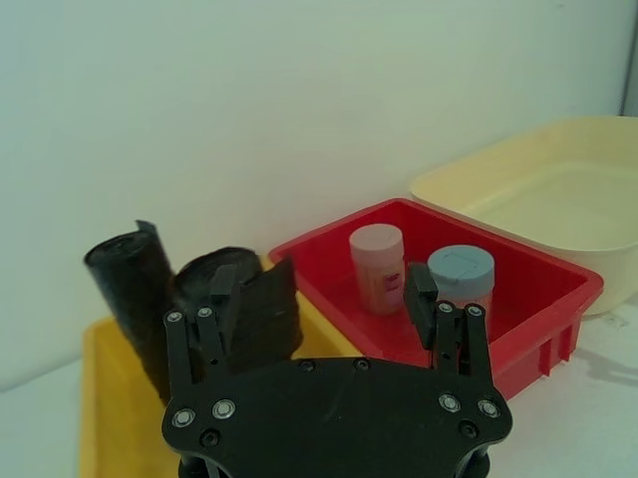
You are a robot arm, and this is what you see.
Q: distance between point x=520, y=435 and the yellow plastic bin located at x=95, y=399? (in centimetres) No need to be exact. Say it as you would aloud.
thirty-two centimetres
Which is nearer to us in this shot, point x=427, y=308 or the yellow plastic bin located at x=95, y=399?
point x=427, y=308
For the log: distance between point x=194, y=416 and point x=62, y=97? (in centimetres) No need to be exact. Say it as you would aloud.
thirty-four centimetres
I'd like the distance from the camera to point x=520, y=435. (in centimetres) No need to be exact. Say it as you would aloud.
twenty-eight centimetres
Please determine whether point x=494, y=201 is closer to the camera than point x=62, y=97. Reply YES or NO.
NO
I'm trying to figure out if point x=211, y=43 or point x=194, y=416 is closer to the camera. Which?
point x=194, y=416
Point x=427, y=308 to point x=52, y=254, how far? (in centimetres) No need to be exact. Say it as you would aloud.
thirty-six centimetres
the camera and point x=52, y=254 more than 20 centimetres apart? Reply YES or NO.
YES
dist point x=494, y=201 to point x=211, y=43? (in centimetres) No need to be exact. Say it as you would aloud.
forty-seven centimetres
